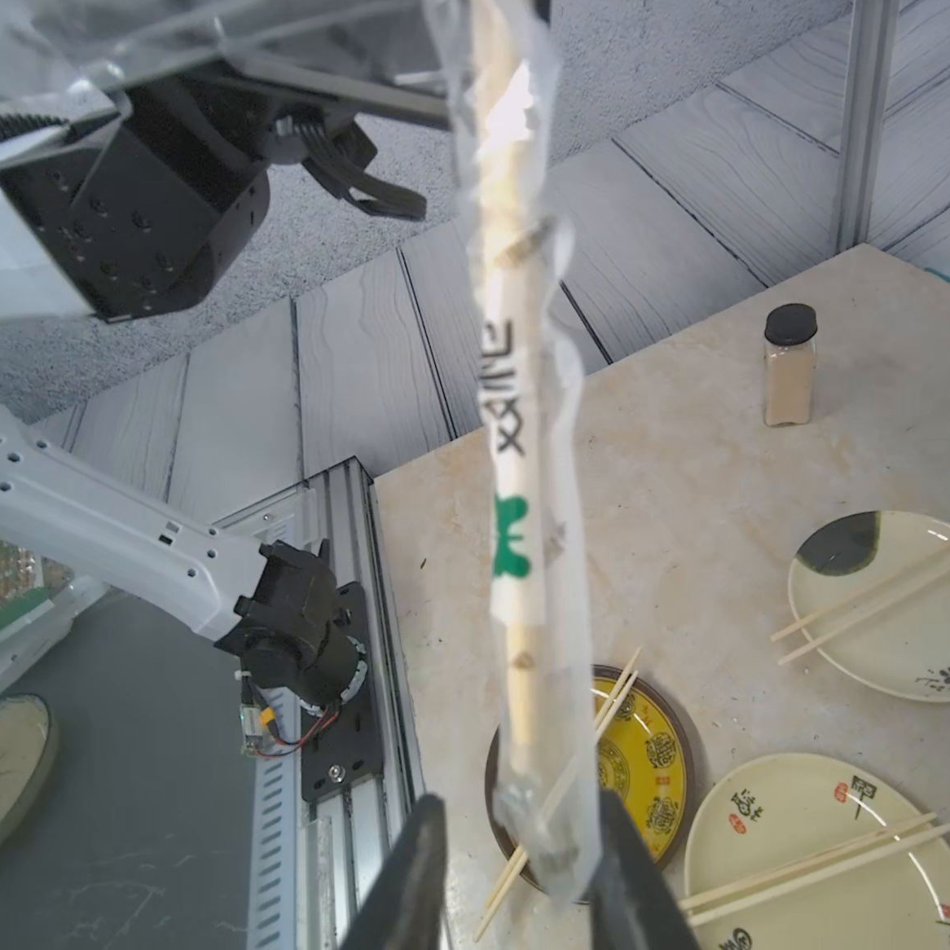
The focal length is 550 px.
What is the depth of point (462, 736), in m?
0.448
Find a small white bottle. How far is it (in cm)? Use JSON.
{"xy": [793, 320], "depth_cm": 48.7}
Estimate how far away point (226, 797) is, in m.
0.473
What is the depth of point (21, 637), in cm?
60.1
